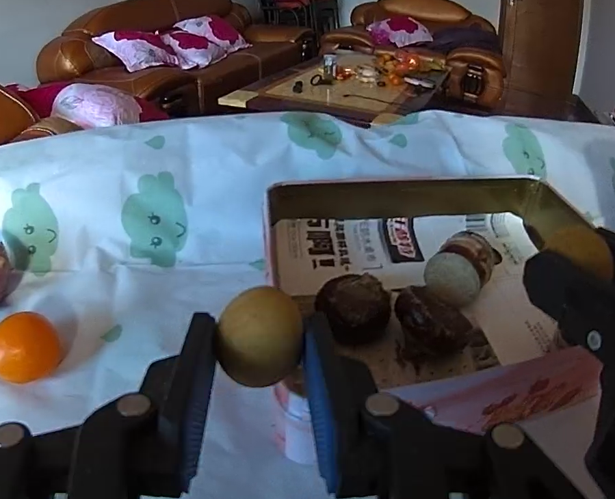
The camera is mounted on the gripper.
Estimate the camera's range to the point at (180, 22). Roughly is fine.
It's about 2.59 m away.
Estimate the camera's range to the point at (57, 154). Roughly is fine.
It's about 0.25 m away.
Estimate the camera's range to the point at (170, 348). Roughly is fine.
It's about 0.20 m away.
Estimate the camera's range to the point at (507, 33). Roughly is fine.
It's about 3.45 m away.
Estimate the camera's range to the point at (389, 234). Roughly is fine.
It's about 0.27 m away.
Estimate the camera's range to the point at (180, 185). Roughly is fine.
It's about 0.26 m away.
